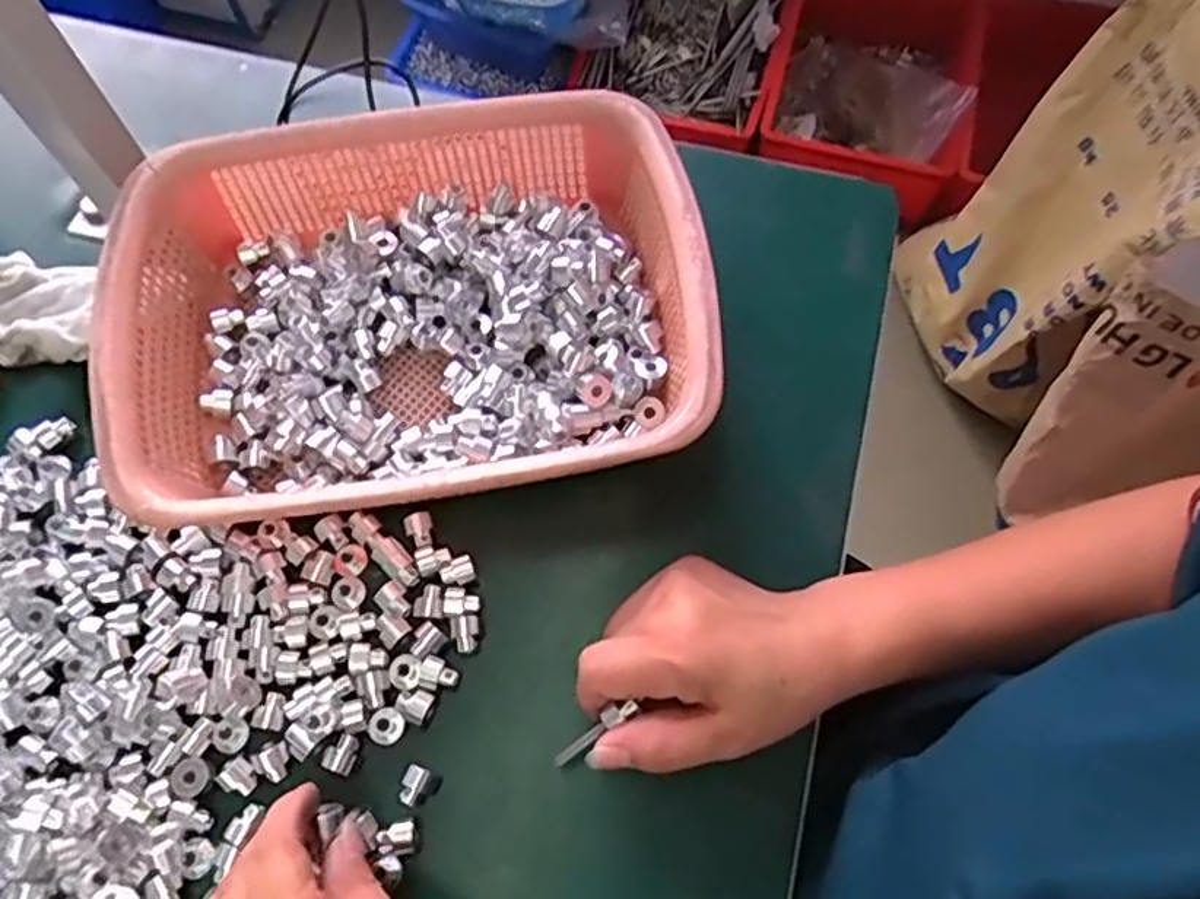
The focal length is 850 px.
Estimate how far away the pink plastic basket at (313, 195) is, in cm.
44.8
